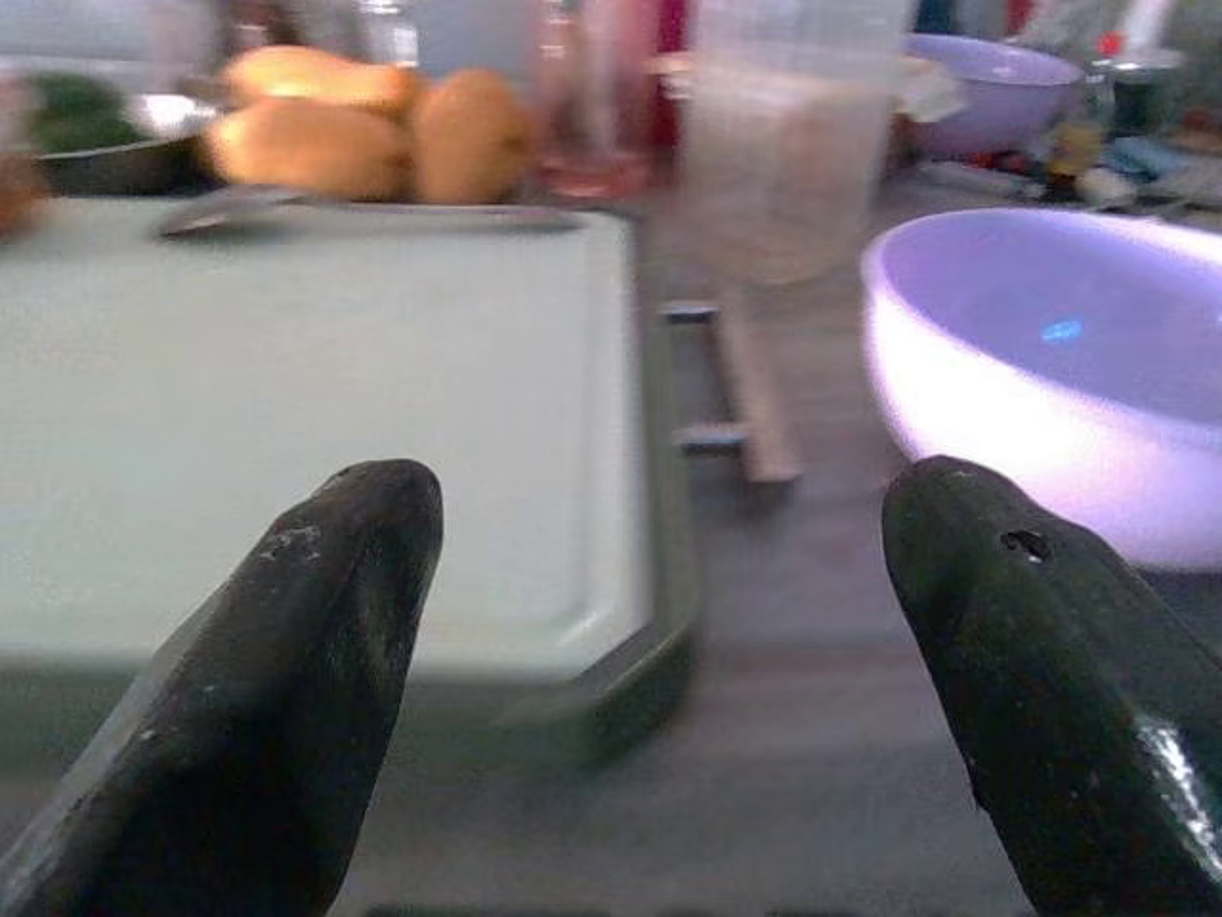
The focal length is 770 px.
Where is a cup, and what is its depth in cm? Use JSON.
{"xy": [795, 77], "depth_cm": 30.4}
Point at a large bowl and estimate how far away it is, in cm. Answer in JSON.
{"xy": [1045, 342], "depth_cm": 24.5}
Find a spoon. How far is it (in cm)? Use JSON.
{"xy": [235, 201], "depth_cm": 33.2}
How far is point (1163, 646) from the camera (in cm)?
6.0
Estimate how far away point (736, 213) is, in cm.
34.0
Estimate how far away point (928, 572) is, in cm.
8.9
